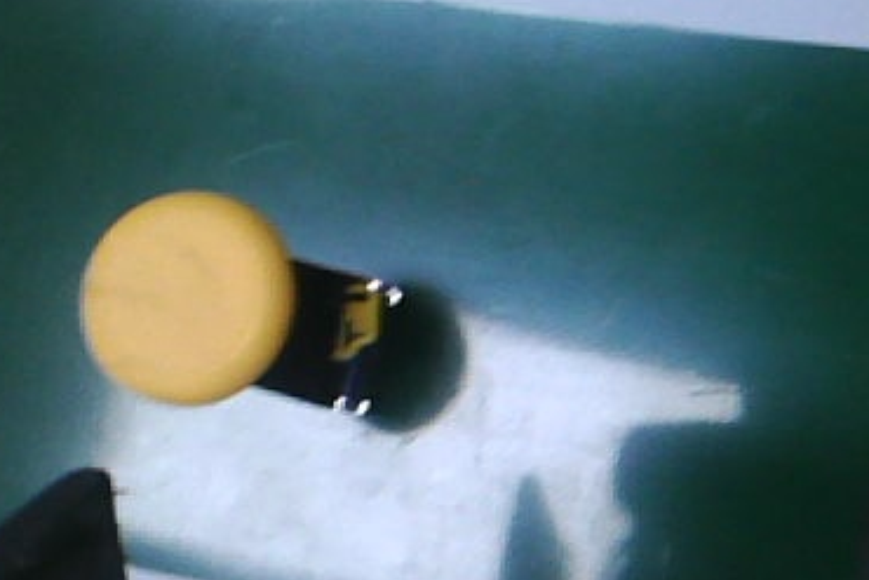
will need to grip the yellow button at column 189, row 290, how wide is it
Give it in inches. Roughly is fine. 1 in or so.
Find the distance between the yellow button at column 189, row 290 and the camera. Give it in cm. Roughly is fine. Roughly 15 cm from the viewpoint.
